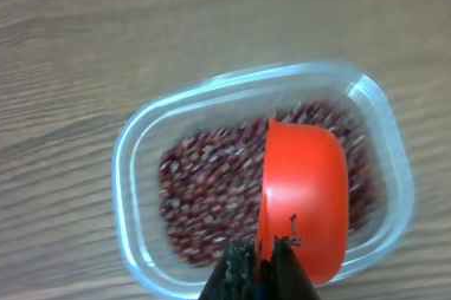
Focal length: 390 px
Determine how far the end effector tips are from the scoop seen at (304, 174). approx. 0.039 meters
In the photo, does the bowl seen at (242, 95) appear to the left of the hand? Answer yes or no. yes
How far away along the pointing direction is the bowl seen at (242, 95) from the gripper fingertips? approx. 0.142 meters
